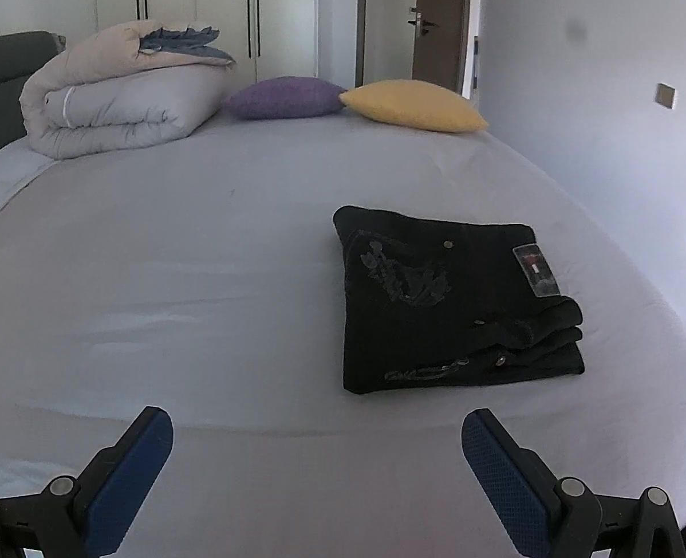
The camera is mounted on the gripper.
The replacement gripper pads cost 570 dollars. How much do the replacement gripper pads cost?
570 dollars

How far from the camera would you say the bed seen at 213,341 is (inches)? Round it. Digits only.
13

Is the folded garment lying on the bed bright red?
No, the folded garment is black.

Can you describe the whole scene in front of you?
You are facing a bed covered with a pale sheet, with a folded black garment lying on it between and beyond your two gripper fingers. A purple cushion, a yellow cushion and a bundle of rolled bedding sit at the far side. Behind the bed there are light-coloured cupboards and a brown door, with a pale wall on the right.

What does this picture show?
It shows a folded black garment on a bed with a pale sheet, with two cushions and rolled-up bedding further back and gripper fingers in the foreground.

